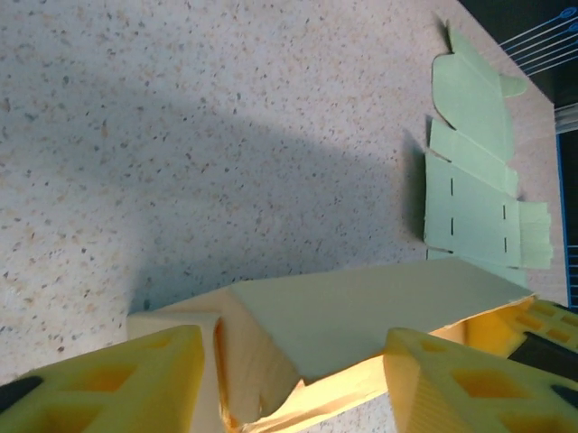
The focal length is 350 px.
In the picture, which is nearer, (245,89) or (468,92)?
(245,89)

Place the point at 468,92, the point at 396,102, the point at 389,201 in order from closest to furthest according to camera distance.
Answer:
the point at 389,201
the point at 396,102
the point at 468,92

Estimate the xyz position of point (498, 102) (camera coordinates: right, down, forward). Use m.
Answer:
(0.299, -0.163, 0.499)

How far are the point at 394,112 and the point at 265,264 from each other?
0.689 ft

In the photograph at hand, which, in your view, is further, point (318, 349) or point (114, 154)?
point (114, 154)

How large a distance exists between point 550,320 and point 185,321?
0.165 metres

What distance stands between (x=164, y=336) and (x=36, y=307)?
0.113 m

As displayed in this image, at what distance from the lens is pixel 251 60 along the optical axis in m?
0.243

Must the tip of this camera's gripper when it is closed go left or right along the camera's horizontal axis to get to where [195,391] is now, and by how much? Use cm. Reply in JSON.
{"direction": "left", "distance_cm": 2.5}

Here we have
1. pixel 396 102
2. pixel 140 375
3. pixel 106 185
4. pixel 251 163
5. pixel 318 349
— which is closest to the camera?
pixel 140 375

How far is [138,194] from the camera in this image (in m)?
0.188

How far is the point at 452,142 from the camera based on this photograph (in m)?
0.402

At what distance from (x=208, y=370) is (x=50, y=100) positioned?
5.82 inches

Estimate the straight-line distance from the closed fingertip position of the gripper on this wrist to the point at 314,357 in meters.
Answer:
0.006

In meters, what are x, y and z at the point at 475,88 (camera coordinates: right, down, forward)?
(0.244, -0.167, 0.456)

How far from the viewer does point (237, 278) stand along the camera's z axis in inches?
8.65

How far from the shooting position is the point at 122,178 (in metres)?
0.184

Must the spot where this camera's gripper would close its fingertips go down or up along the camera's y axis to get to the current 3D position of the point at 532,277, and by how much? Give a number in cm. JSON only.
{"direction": "down", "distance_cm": 5.7}

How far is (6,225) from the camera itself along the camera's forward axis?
15.3 centimetres

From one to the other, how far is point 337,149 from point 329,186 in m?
0.034

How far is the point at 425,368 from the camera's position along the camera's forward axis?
68mm

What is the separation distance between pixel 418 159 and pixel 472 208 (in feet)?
0.381

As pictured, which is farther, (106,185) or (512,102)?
(512,102)

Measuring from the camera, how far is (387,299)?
0.130m

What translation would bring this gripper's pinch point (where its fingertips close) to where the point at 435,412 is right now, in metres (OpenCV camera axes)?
(0.025, 0.001, -0.031)

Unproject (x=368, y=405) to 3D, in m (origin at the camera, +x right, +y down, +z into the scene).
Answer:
(0.064, 0.151, 0.278)

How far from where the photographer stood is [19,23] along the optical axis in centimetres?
16.3
